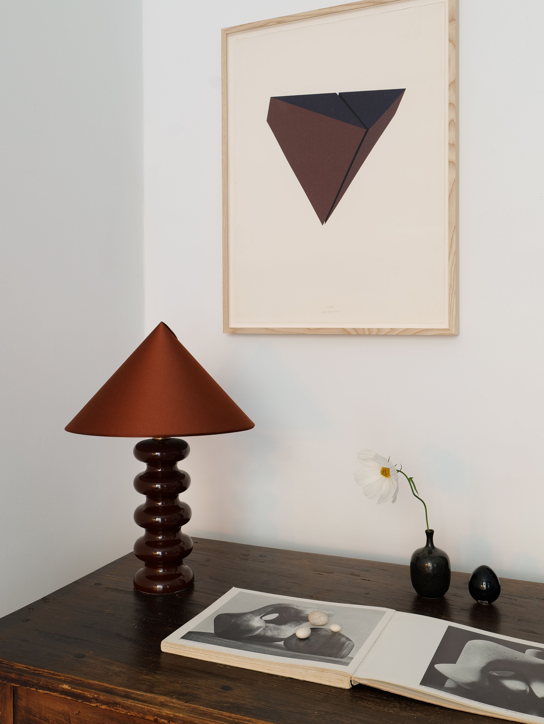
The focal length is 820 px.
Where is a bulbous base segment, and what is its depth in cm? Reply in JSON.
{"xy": [163, 518], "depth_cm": 159.0}
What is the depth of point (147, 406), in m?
1.470
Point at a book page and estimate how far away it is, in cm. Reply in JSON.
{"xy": [278, 629], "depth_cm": 138.9}
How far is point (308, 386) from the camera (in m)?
1.868
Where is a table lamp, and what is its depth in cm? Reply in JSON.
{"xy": [160, 418], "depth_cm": 145.5}
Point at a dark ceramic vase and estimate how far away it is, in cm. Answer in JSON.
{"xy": [430, 570], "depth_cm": 151.9}
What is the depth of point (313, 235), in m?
1.823
